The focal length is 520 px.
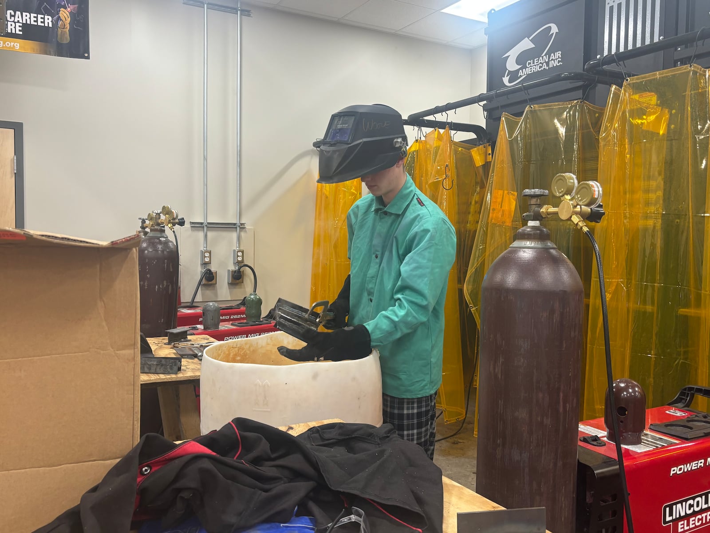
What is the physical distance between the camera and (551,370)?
3.40 ft

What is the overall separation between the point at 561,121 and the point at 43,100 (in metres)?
2.98

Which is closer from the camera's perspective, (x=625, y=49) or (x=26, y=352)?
(x=26, y=352)

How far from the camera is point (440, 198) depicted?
129 inches

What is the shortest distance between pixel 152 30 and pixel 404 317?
3.04 meters

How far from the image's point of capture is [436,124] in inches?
136

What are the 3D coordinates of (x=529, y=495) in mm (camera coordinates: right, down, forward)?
(358, 469, 1063)

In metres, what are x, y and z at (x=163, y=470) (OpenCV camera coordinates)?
(-0.26, 0.27, 0.69)

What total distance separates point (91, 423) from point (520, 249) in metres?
0.85

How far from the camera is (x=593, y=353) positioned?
2.13 m

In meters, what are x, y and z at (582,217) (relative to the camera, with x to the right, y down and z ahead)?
(0.50, -0.11, 1.13)

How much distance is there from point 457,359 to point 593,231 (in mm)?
1287

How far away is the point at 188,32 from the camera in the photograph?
356cm

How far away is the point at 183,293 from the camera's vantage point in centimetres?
364

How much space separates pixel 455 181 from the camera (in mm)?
3371

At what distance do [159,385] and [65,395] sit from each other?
3.42ft

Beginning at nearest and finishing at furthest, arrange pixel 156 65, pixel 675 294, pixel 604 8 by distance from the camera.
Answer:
pixel 675 294
pixel 604 8
pixel 156 65

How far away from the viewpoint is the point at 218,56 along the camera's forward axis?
365cm

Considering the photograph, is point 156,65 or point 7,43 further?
point 156,65

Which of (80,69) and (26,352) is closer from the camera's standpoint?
(26,352)

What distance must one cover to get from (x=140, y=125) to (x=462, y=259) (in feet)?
7.72

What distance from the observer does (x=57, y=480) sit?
70 cm

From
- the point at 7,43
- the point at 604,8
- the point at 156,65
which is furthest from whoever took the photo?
the point at 156,65
